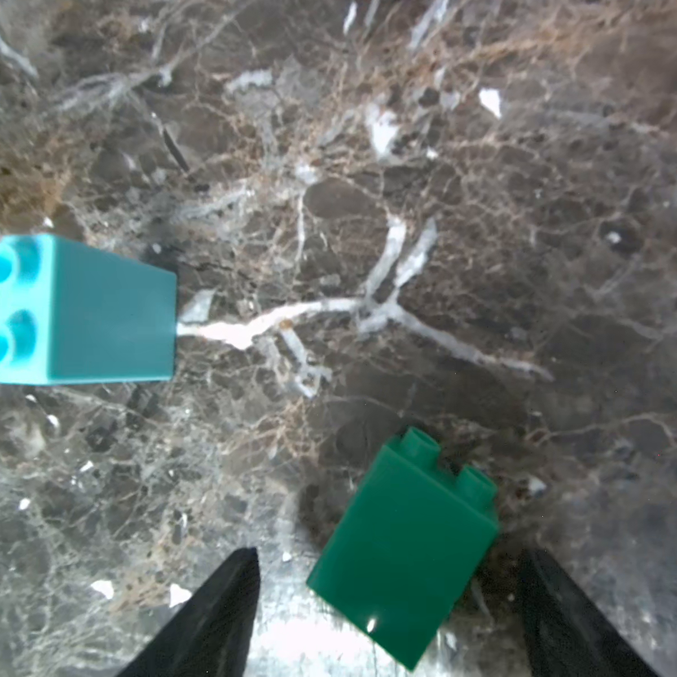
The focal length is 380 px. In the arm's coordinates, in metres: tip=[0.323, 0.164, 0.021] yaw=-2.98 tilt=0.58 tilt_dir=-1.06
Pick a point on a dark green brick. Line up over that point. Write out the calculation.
Dark green brick: at (407, 550)
Spot straight below the gripper: (386, 564)
Gap right in the image ≈ 0.006 m
Gap up in the image ≈ 0.005 m
Image right, in the arm's axes = (cos(yaw), sin(yaw)) = (cos(-2.98), sin(-2.98)) = (-0.987, -0.161)
Image up, in the arm's axes = (-sin(yaw), cos(yaw)) = (0.161, -0.987)
Move = gap right * image right + gap up * image up = 0.006 * (-0.987, -0.161) + 0.005 * (0.161, -0.987) = (-0.005, -0.006) m
Target = tip + move = (0.323, 0.164) + (-0.005, -0.006) = (0.318, 0.158) m
Length of the move = sqrt((-0.005)^2 + (-0.006)^2) = 0.008 m
Already lined up (within 0.02 m)? 0.008 < 0.02, so yes
